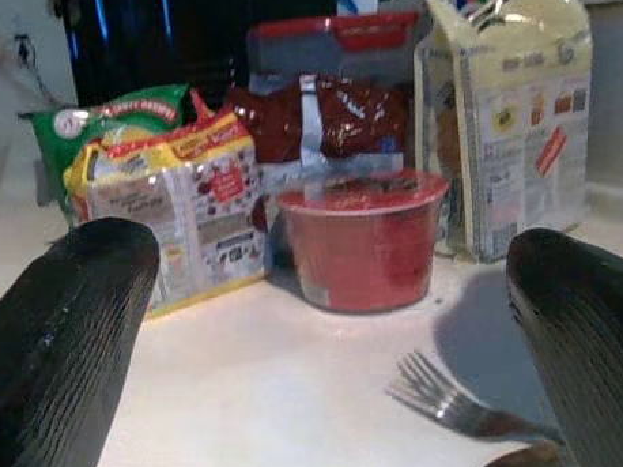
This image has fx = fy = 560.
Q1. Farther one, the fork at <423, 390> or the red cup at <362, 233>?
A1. The red cup.

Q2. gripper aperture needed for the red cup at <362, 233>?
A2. Around 0.099 m.

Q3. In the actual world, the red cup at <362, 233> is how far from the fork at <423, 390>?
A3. Around 0.109 m.

